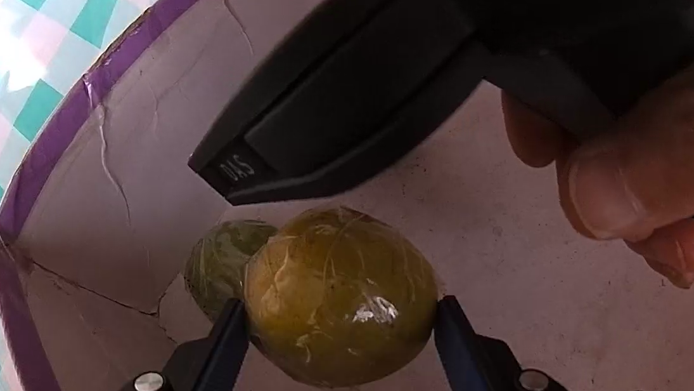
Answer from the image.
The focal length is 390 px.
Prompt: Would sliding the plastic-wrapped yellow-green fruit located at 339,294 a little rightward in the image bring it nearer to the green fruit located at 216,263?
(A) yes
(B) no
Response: (B)

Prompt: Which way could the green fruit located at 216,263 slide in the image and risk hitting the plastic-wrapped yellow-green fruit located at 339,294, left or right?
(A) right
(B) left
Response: (A)

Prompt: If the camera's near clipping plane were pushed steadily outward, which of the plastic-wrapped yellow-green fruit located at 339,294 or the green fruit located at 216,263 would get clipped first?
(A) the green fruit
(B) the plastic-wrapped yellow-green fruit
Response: (B)

